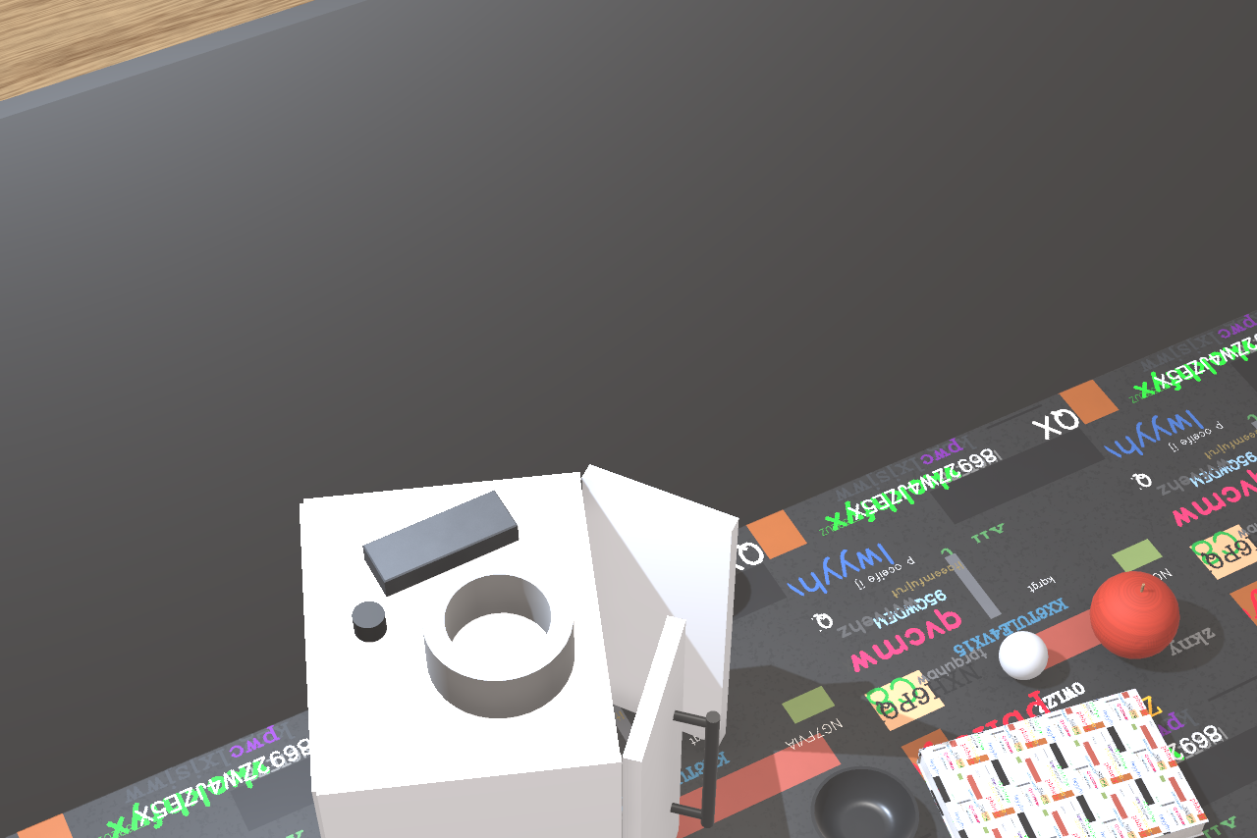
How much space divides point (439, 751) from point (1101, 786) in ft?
2.03

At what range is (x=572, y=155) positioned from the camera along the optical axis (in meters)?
2.14

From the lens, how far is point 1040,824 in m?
1.88

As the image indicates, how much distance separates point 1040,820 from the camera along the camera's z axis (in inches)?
74.18

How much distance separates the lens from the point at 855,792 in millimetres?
1917

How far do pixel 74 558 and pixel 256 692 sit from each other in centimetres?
36.7

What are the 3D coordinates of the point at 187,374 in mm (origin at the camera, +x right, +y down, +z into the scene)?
(-408, -41, 2097)

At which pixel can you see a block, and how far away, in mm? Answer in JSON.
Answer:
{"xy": [440, 543], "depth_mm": 1687}

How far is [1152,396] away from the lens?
2.21 meters

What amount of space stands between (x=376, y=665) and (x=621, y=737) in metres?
0.38

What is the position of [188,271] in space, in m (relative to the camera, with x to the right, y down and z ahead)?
(-0.390, -0.131, 2.006)

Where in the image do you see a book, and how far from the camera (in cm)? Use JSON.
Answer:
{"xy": [1065, 777], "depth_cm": 191.1}

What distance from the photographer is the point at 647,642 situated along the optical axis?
6.182 feet

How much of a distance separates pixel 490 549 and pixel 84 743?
2.937 ft

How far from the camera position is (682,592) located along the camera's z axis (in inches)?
71.22

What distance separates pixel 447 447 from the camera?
92.92 inches

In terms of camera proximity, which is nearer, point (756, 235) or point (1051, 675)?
point (1051, 675)

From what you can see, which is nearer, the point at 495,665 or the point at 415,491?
the point at 495,665

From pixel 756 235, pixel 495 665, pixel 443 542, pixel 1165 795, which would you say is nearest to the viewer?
pixel 495 665
